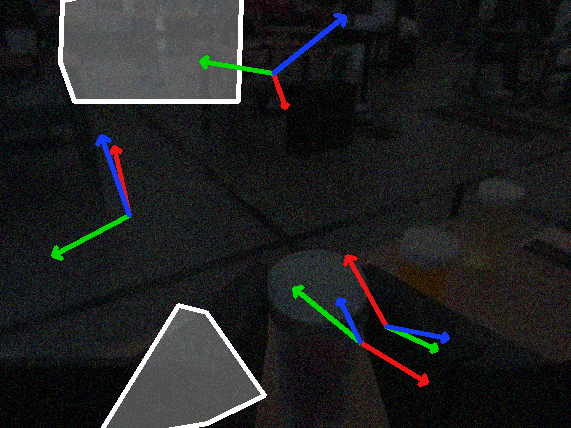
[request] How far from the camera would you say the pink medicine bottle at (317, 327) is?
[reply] Looks like 0.09 metres.
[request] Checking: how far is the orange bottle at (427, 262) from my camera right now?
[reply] 0.18 metres or so.
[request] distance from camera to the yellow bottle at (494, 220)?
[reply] Approximately 0.25 metres.
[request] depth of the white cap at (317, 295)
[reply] Estimated at 0.09 metres.
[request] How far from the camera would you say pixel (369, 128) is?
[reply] Somewhere near 3.75 metres.
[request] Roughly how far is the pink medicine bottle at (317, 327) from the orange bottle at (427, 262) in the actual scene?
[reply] Around 0.10 metres.
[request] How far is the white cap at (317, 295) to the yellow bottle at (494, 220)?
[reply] Looks like 0.20 metres.
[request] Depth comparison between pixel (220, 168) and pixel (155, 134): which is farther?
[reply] Pixel (155, 134), I'd say.
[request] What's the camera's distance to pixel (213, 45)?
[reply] Its depth is about 3.14 metres.
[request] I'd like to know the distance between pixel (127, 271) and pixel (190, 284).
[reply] About 0.33 metres apart.
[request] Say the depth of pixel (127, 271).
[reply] Pixel (127, 271) sits about 1.84 metres away.
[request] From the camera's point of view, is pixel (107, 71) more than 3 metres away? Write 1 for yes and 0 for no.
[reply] 1
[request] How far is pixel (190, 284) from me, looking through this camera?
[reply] Pixel (190, 284) sits about 1.77 metres away.
